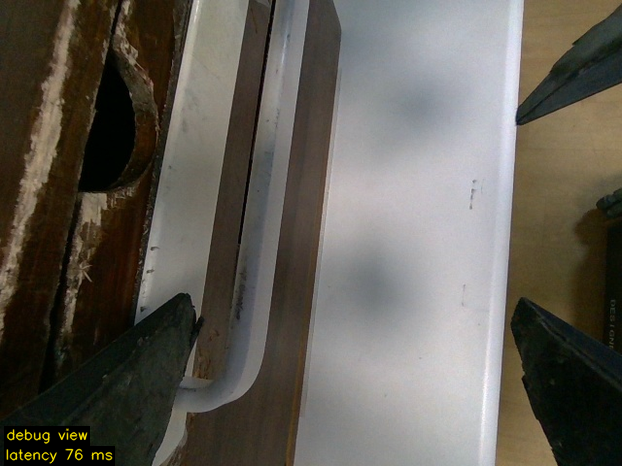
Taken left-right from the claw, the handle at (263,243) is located 24 mm to the left.
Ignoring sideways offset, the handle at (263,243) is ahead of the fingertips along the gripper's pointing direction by 17 mm.
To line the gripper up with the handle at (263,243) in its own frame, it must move 10 mm up.
